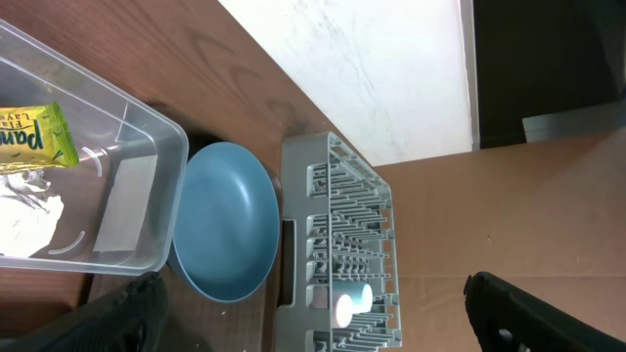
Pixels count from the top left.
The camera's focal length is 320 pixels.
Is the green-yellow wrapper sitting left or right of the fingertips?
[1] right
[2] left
2
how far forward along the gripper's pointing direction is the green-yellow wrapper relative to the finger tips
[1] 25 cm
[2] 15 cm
2
